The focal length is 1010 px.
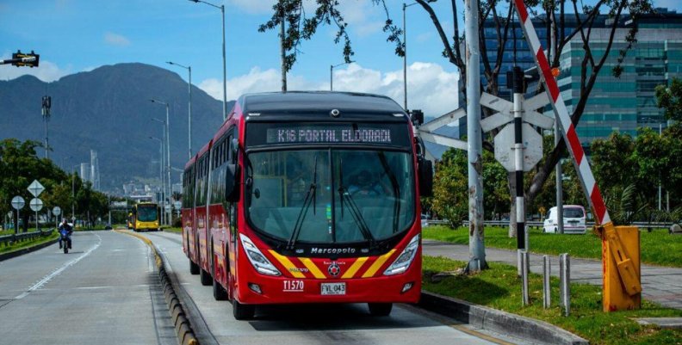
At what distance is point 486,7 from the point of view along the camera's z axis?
3275 cm

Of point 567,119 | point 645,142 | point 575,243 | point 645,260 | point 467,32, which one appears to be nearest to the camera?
point 567,119

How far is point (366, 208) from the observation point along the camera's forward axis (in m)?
13.1

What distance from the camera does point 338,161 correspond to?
43.8ft

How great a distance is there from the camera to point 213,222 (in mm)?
17516

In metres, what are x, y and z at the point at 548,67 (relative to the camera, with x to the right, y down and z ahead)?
(2.57, -1.30, 12.44)

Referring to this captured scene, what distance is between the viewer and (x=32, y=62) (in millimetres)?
34125

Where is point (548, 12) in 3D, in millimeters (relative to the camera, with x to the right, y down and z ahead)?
(6147, -4734, 29781)

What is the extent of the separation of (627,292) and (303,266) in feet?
12.9

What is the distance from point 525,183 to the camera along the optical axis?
69.3 m

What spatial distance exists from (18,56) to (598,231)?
1060 inches

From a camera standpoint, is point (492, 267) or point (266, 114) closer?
point (266, 114)

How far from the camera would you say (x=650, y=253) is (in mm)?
22484

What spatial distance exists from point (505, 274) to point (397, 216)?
452 cm

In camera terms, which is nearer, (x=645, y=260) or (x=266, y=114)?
(x=266, y=114)

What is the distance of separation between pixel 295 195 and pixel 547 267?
10.9ft

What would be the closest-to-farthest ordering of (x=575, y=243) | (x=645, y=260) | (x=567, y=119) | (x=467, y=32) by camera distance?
1. (x=567, y=119)
2. (x=467, y=32)
3. (x=645, y=260)
4. (x=575, y=243)

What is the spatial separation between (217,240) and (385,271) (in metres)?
4.55

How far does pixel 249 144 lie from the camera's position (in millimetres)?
13445

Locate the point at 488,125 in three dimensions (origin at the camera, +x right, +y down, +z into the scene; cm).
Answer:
(224, -72, 1529)

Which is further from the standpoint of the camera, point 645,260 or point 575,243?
point 575,243

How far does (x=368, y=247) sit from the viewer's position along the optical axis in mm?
12883

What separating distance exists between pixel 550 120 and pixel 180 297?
763 cm
